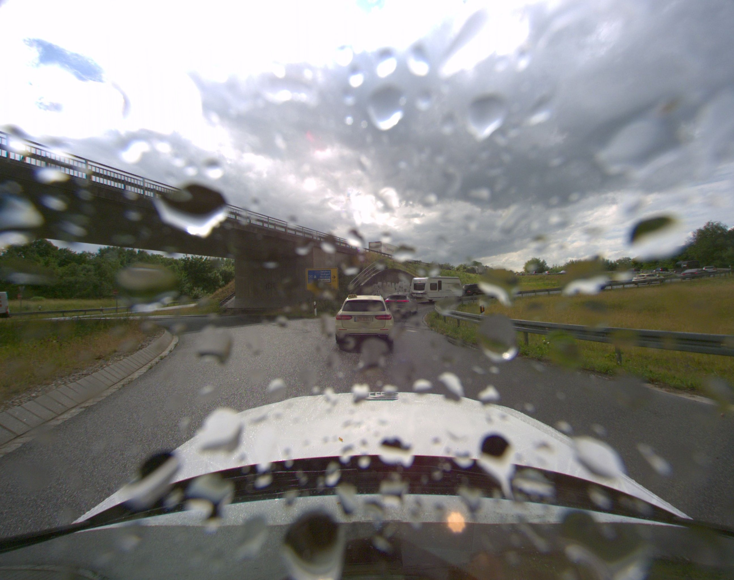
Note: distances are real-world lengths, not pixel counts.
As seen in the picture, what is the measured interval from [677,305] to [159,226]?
34.5 metres

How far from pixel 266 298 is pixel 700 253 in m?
95.7

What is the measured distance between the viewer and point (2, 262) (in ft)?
164

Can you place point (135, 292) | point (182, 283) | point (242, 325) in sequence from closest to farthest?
point (242, 325), point (135, 292), point (182, 283)

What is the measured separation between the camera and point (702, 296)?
837 inches

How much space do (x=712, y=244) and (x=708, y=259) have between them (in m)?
3.75

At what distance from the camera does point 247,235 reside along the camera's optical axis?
2069 centimetres

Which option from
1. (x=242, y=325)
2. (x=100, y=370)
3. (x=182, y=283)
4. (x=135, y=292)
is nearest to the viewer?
(x=100, y=370)

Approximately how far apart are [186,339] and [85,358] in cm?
392

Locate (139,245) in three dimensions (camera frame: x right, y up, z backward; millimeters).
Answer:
(-16970, 3090, -19997)

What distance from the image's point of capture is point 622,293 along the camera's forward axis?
88.8ft

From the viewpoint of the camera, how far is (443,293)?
91.8 feet

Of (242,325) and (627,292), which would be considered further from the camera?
(627,292)

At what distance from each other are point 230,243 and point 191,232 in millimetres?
3079

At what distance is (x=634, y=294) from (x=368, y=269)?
26206 millimetres

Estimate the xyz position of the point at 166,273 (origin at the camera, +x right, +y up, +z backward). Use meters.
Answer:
(-48.01, 3.31, -64.19)

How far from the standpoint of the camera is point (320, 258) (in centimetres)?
2856

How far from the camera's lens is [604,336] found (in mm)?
5498

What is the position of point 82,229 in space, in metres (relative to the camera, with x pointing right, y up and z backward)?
(-15.52, 3.09, -14.71)

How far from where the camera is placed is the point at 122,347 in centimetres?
652

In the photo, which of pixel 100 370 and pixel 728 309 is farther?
pixel 728 309

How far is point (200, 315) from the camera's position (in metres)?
27.1
